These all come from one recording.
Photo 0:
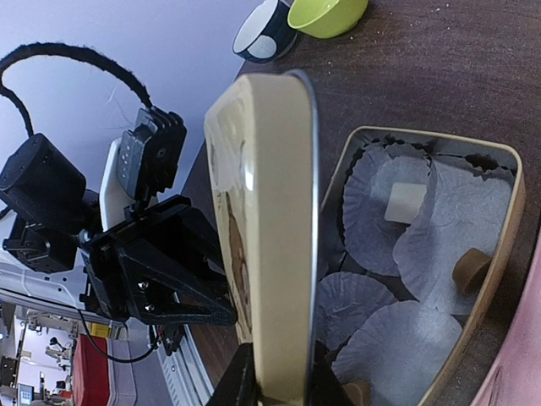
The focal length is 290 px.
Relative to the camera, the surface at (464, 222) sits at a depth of 15.4 centimetres.
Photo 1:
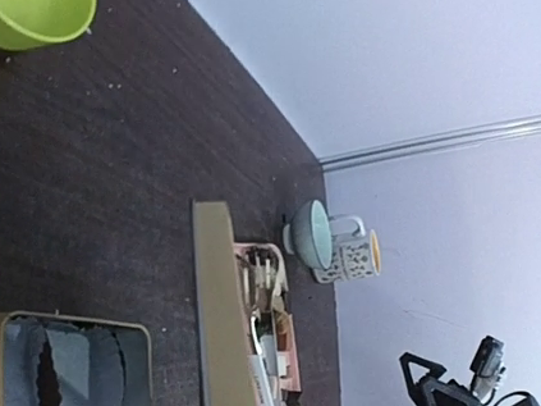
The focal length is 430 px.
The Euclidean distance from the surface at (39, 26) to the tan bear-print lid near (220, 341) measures 26.7 centimetres.
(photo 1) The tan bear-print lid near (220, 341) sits 10.6 centimetres from the camera.
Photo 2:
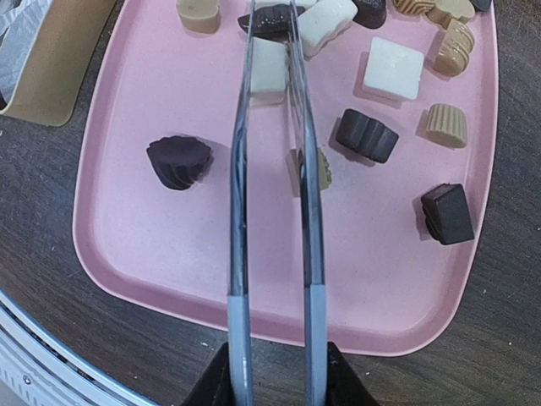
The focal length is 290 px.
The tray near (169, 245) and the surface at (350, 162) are 10.3 centimetres apart.
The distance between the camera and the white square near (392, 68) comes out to 11.7 centimetres.
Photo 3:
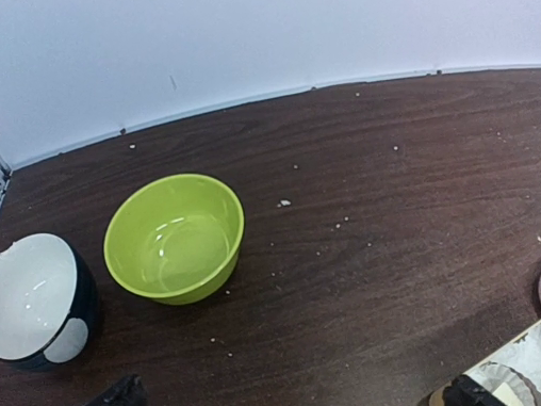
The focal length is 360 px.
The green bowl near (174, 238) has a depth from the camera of 30.8 centimetres.
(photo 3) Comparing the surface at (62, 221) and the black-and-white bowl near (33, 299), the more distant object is the surface at (62, 221).
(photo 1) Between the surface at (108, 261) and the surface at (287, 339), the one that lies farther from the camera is the surface at (287, 339).
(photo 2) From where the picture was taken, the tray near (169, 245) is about 14.5 centimetres away.
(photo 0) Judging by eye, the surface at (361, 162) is 19.5 centimetres from the camera.
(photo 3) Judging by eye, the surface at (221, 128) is 42.2 centimetres from the camera.
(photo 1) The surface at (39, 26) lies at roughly 25.7 centimetres from the camera.
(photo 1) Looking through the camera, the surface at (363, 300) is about 95.8 centimetres away.
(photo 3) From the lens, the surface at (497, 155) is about 34.7 centimetres away.
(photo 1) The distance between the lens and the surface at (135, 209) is 35.6 centimetres.
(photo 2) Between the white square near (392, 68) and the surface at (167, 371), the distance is 21.5 centimetres.
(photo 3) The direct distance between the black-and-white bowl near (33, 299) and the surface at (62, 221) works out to 11.3 centimetres.
